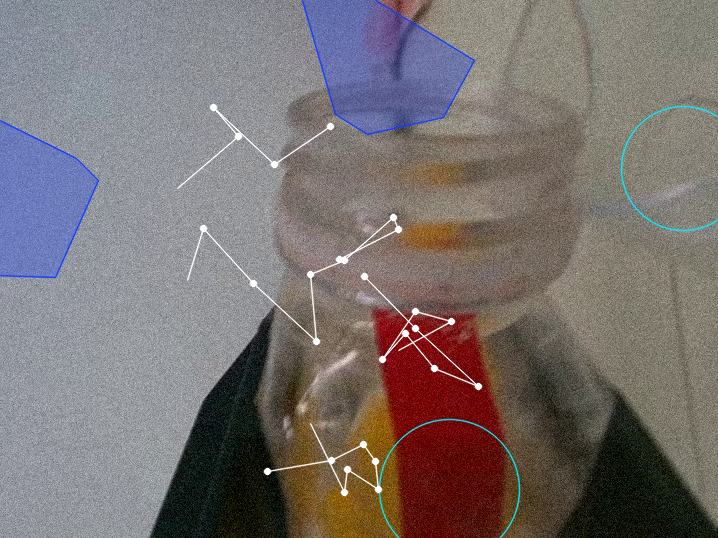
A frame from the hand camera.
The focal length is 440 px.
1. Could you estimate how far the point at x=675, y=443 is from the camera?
Approx. 7.7 in.
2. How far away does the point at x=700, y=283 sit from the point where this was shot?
Approx. 7.7 in.
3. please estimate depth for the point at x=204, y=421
Approx. 2.5 in.
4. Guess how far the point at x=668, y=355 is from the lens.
Approx. 8.0 in.
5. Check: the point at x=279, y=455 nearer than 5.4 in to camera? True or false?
True.
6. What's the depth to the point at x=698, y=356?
Approx. 7.5 in.
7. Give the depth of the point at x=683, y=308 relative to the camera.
Approx. 7.9 in.
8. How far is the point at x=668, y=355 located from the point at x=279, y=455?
Approx. 8.3 in.
